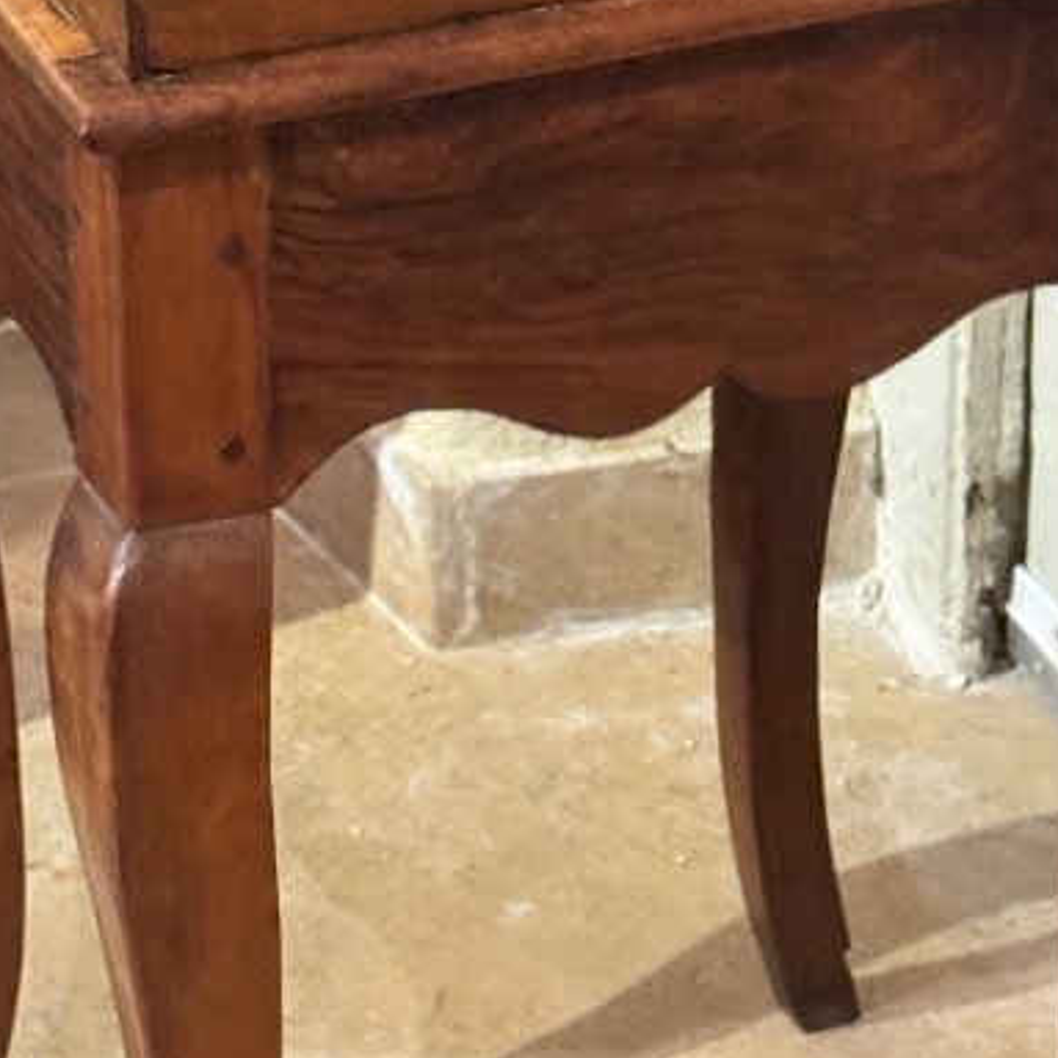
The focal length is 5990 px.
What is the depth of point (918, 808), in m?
2.118
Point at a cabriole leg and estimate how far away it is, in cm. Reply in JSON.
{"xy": [777, 683], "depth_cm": 195.9}
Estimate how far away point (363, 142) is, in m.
1.542
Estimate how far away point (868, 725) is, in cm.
217.0
